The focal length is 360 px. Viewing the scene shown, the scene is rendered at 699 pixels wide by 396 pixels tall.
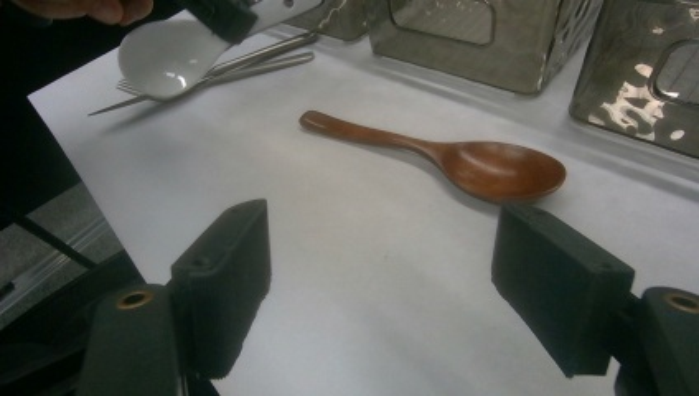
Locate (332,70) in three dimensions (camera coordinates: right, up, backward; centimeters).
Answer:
(-1.5, 11.5, -32.1)

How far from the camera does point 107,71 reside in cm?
42.3

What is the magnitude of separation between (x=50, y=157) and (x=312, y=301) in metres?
1.478

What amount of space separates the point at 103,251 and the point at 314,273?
130.1cm

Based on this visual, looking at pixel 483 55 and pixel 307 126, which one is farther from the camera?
pixel 307 126

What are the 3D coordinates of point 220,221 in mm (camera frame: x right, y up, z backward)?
(-31, -6, -87)

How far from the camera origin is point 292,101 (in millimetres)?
304

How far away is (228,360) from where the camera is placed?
0.073 metres

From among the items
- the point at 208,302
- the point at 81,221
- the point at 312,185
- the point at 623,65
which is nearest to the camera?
the point at 208,302

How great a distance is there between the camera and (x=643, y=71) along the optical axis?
174 millimetres

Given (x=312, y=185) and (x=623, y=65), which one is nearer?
(x=623, y=65)

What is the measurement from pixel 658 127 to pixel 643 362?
18.0 cm

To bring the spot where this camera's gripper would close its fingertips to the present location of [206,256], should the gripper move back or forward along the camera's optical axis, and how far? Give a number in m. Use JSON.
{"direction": "back", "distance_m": 0.041}

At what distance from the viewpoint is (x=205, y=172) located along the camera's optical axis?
27.3 cm

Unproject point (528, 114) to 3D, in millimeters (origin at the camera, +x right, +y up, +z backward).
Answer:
(118, 55, -235)

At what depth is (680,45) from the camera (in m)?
0.157

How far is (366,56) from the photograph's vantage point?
0.320 metres

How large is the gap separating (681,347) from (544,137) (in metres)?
0.191

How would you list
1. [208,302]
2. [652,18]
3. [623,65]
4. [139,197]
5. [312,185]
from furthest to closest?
1. [139,197]
2. [312,185]
3. [623,65]
4. [652,18]
5. [208,302]

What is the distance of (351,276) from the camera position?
0.193m

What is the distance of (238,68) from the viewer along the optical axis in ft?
1.163

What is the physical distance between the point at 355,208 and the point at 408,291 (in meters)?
0.062

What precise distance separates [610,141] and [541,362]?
138 millimetres

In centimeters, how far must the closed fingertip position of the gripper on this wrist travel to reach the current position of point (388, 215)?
10.0

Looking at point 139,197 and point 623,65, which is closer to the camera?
point 623,65

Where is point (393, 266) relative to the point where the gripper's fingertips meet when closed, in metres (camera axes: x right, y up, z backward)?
(0.015, -0.030, -0.079)

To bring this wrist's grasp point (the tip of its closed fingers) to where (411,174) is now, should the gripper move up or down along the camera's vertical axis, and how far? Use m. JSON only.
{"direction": "up", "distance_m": 0.022}
